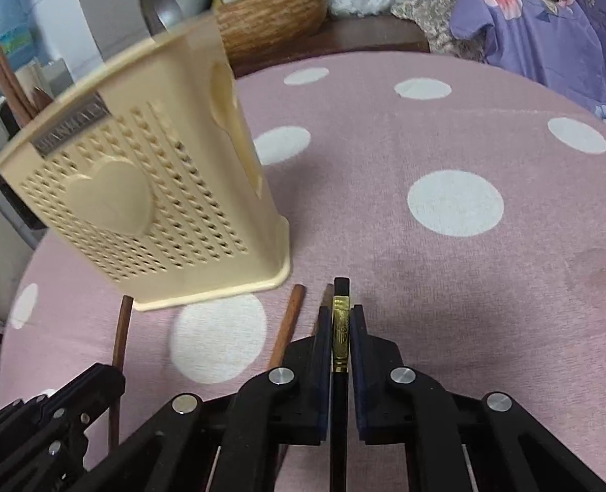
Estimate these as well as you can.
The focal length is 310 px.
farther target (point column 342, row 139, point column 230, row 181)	point column 342, row 139
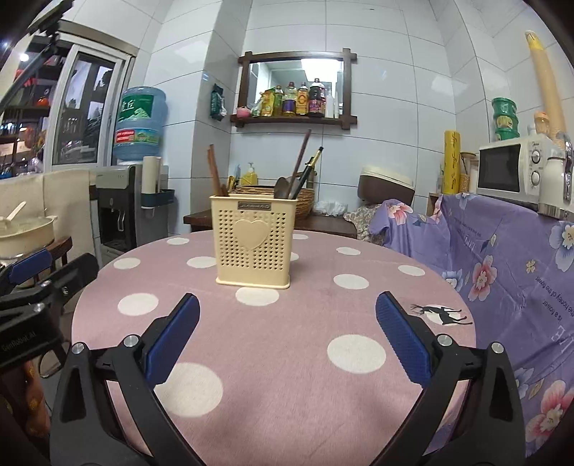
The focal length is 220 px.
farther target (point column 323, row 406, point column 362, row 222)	point column 362, row 222
